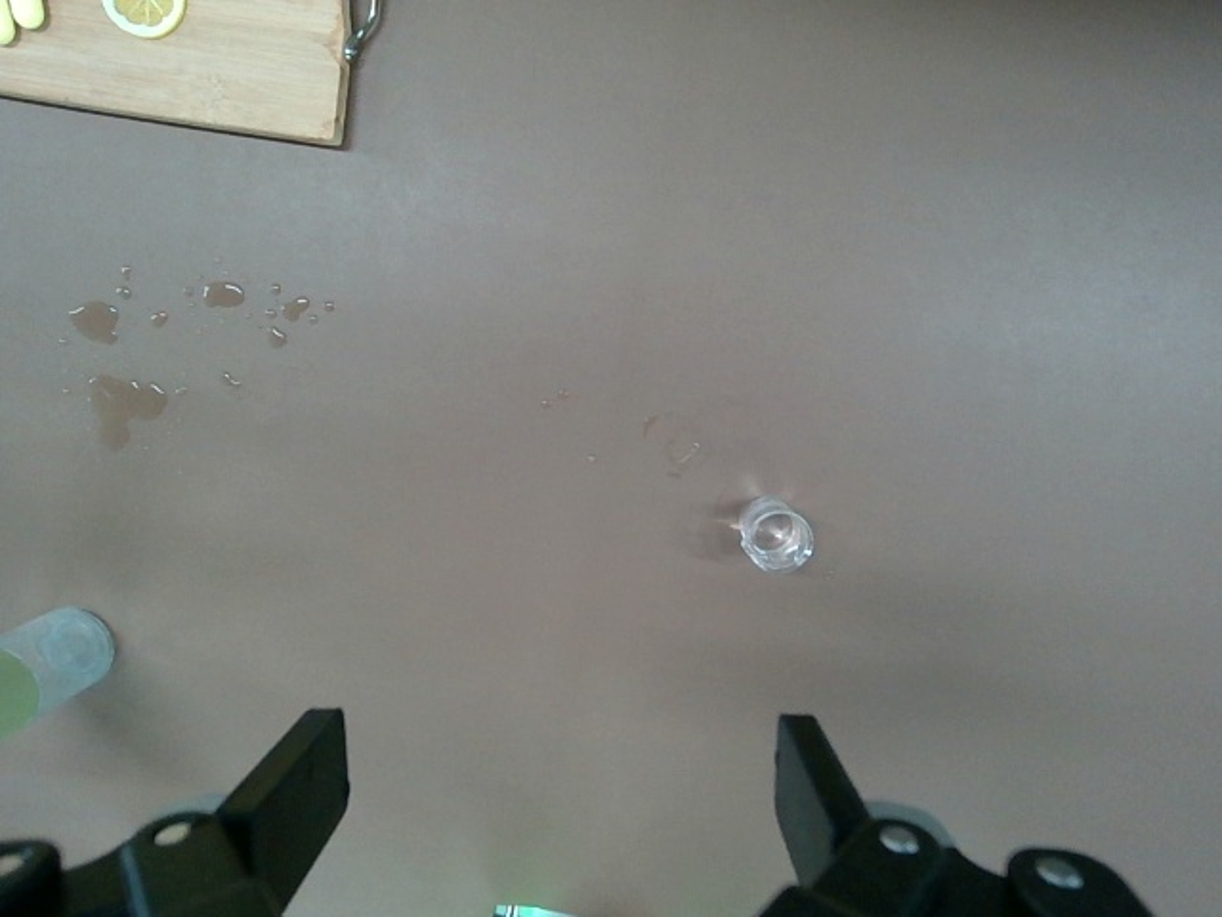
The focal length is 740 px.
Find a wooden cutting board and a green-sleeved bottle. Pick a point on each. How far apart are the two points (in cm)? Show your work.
Wooden cutting board: pixel (231, 79), depth ≈ 54.7 cm
Green-sleeved bottle: pixel (48, 665), depth ≈ 57.7 cm
Gap across the image ≈ 47.5 cm
Depth gap = 57.7 − 54.7 = 3.0 cm
Straight-line distance = √(gap across the image² + depth gap²) = √(47.5² + 3.0²) = 47.6 cm
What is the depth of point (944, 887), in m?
0.098
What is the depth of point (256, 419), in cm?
60.7
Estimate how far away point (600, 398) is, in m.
0.596
